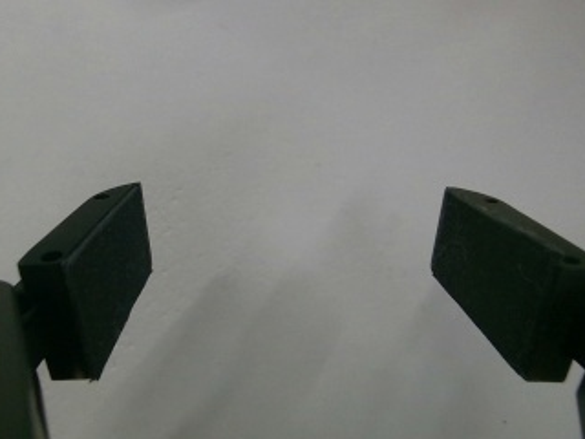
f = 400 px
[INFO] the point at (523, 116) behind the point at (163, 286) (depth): 0.033 m
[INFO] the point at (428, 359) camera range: 0.129 m
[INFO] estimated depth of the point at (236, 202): 0.150 m
